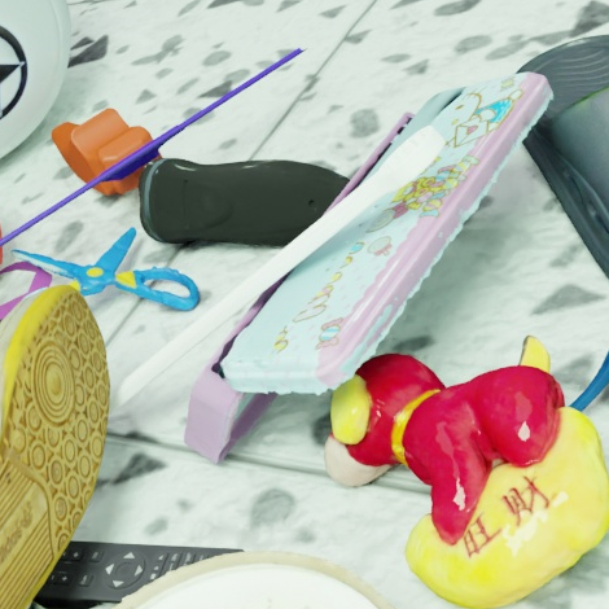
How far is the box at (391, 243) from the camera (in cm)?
56.4
